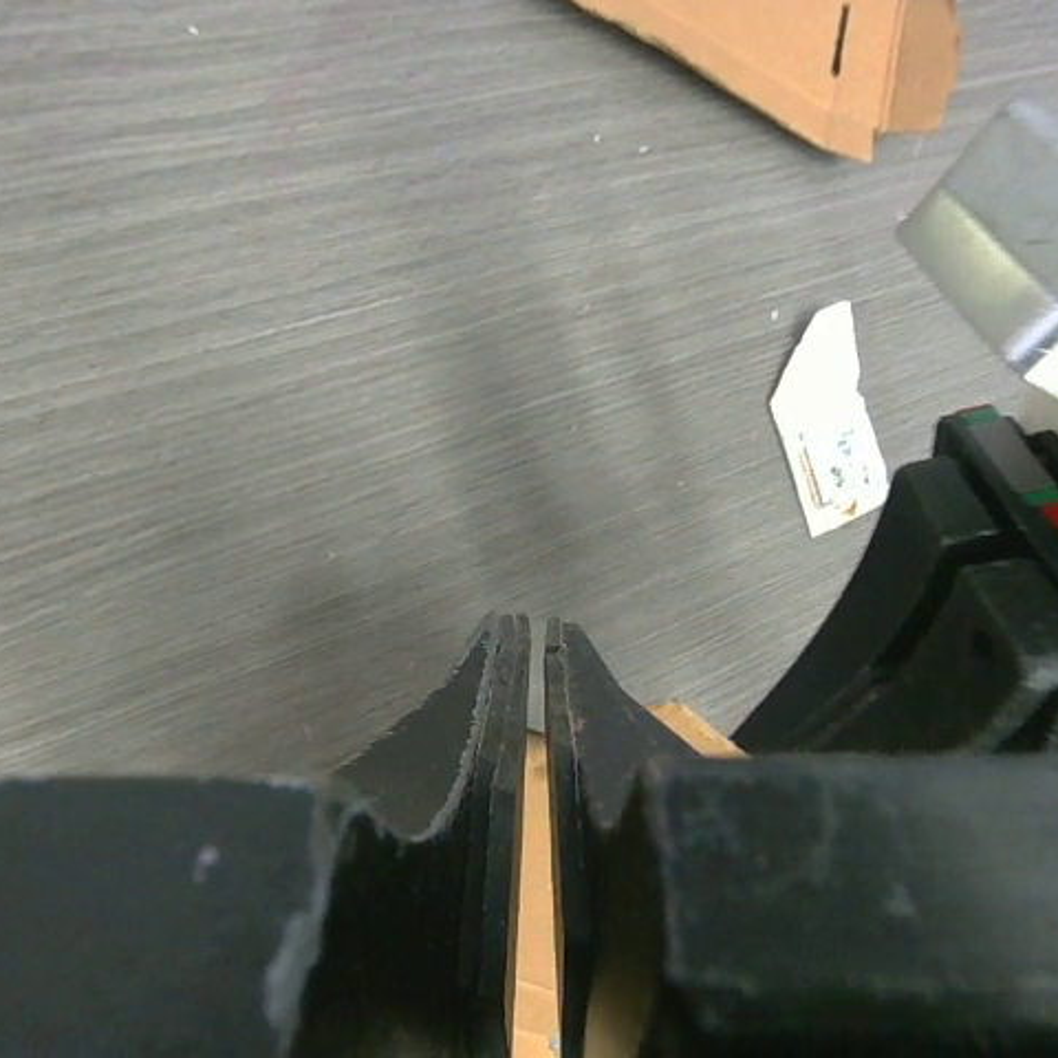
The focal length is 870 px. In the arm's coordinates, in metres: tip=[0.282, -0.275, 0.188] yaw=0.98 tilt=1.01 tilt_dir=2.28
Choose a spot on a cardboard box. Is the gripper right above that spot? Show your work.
Cardboard box: at (843, 71)
Going straight down, the gripper lands at: (348, 622)
Error right in the image: about 0.217 m
Error up in the image: about 0.251 m
Image right, in the arm's axes = (cos(yaw), sin(yaw)) = (cos(0.98), sin(0.98)) = (0.557, 0.830)
Image up, in the arm's axes = (-sin(yaw), cos(yaw)) = (-0.830, 0.557)
Move = error right * image right + error up * image up = 0.217 * (0.557, 0.830) + 0.251 * (-0.830, 0.557) = (-0.087, 0.320) m
New position = tip + move = (0.282, -0.275) + (-0.087, 0.320) = (0.195, 0.045) m
Distance to move = sqrt((-0.087)^2 + 0.320^2) = 0.332 m
Lined up (within 0.02 m)? 0.332 >= 0.02, so no
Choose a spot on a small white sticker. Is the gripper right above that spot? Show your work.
Small white sticker: at (818, 406)
Going straight down, the gripper lands at: (348, 622)
Error right in the image: about 0.207 m
Error up in the image: about 0.094 m
Image right, in the arm's axes = (cos(yaw), sin(yaw)) = (cos(0.98), sin(0.98)) = (0.557, 0.830)
Image up, in the arm's axes = (-sin(yaw), cos(yaw)) = (-0.830, 0.557)
Move = error right * image right + error up * image up = 0.207 * (0.557, 0.830) + 0.094 * (-0.830, 0.557) = (0.037, 0.224) m
New position = tip + move = (0.282, -0.275) + (0.037, 0.224) = (0.319, -0.051) m
Distance to move = sqrt(0.037^2 + 0.224^2) = 0.227 m
Lined up (within 0.02 m)? 0.227 >= 0.02, so no
